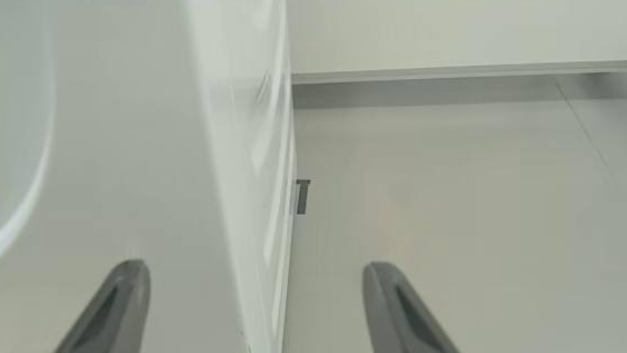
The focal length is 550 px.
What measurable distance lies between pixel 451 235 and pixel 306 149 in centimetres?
26.1

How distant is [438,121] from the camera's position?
89.2 cm

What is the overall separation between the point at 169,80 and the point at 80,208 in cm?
9.3

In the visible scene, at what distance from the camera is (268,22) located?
0.450 m

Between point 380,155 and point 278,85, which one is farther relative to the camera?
point 380,155

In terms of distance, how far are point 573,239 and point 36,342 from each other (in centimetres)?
58.9

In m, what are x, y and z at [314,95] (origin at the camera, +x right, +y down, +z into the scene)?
(-0.003, -0.140, 0.984)

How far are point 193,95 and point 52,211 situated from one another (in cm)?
10.8

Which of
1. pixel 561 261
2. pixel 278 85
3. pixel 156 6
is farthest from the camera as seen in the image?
pixel 561 261

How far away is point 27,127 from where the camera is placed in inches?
10.07

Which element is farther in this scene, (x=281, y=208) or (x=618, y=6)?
(x=618, y=6)

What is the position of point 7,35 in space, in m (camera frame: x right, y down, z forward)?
(-0.137, -0.064, 0.234)

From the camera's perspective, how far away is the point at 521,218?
27.82 inches

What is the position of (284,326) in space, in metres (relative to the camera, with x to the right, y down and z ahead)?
(-0.030, 0.151, 0.542)

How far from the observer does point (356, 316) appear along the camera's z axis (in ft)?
1.907

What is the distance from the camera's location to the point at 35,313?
0.324 m

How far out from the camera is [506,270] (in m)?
0.637

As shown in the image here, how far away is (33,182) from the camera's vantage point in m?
0.267

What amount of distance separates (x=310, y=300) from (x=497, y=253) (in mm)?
224

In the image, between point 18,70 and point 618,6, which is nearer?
point 18,70

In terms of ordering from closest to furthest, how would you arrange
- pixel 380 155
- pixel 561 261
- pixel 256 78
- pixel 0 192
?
1. pixel 0 192
2. pixel 256 78
3. pixel 561 261
4. pixel 380 155

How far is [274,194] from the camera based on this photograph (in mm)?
481

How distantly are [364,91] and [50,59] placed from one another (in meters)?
0.787
